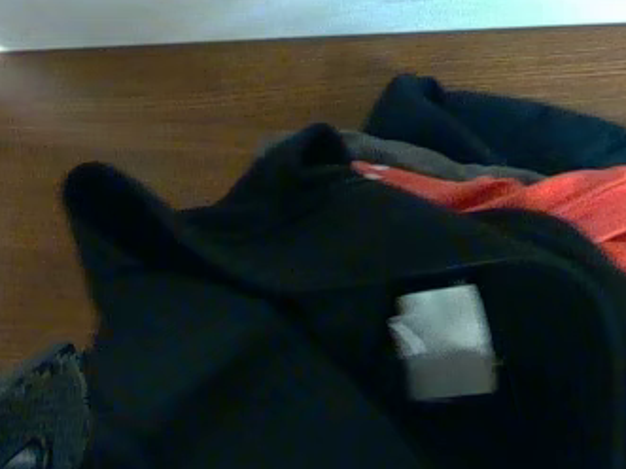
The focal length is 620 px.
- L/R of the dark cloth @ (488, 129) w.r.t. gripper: right
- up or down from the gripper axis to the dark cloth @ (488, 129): down
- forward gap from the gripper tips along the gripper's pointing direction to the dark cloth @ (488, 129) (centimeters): 25.2
